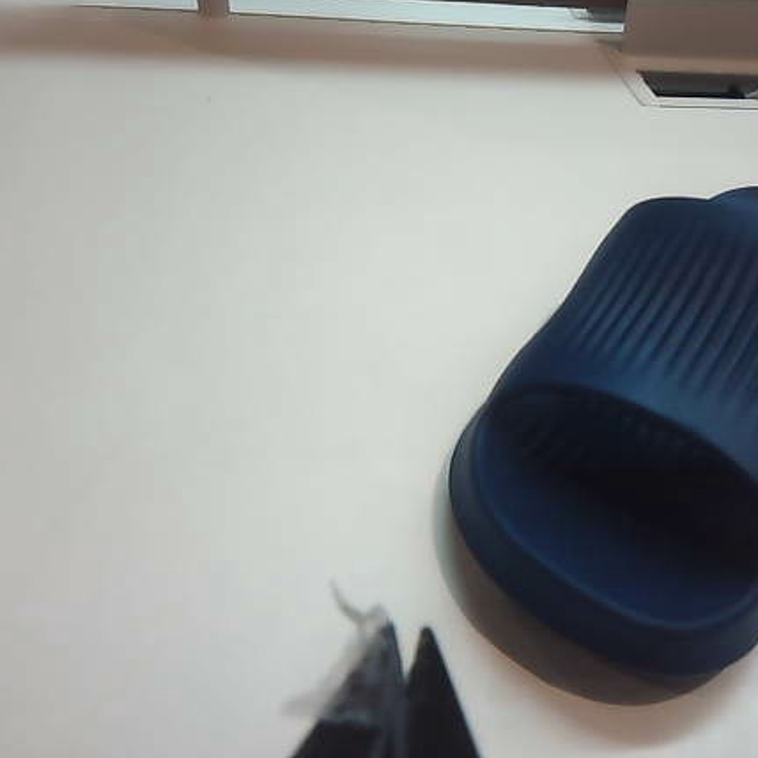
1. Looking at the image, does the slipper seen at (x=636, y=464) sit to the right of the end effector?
Yes.
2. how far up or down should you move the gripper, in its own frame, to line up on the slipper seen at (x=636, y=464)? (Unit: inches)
The gripper should go 3.0 in down.
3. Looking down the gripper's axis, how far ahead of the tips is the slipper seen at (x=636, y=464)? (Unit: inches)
5.3 in in the pointing direction.
